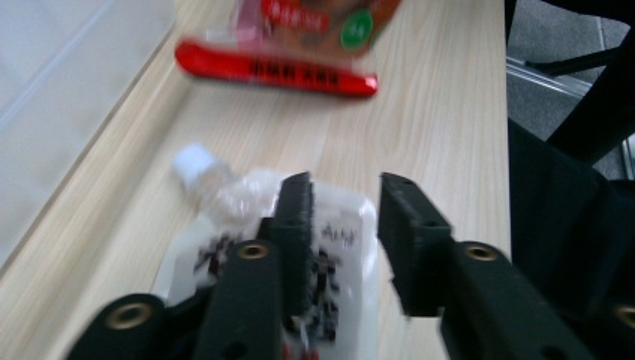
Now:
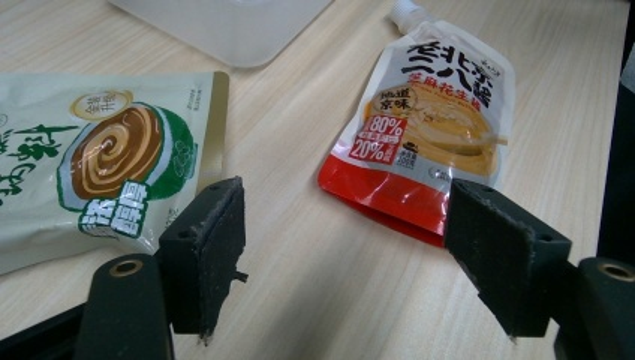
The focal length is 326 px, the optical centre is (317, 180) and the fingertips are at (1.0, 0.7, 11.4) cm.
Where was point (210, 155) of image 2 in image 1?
out of view
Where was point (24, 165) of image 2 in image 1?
out of view
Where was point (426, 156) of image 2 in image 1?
out of view
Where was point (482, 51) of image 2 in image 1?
[328, 201]
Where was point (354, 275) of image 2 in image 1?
out of view
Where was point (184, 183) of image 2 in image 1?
out of view
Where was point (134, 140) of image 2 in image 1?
out of view
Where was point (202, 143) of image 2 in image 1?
out of view
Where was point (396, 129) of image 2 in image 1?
out of view
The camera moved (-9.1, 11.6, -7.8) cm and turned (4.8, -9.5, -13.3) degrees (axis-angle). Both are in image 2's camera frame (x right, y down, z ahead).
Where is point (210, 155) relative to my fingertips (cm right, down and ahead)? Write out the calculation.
In image 1: out of view, so can't triangulate
Estimated depth ≈ 16.2 cm
Right of the camera = (x − centre x) × depth ÷ focal length = (210 − 317) × 16.2 ÷ 326 = -5.3 cm
Down from the camera = (y − centre y) × depth ÷ focal length = (155 − 180) × 16.2 ÷ 326 = -1.2 cm
Offset = (right, down, depth) − fingertips = (-5.3, -1.2, 16.2) − (1.0, 0.7, 11.4) = (-6.3, -1.9, 4.8) cm
Between the fingers? no
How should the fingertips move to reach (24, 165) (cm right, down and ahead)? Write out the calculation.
In image 1: out of view, so can't triangulate
Estimated depth ≈ 14.6 cm
Right of the camera ≈ -13.3 cm
Down from the camera ≈ -0.7 cm
Offset = (right, down, depth) − fingertips = (-13.3, -0.7, 14.6) − (1.0, 0.7, 11.4) = (-14.3, -1.4, 3.2) cm
Between the fingers? no
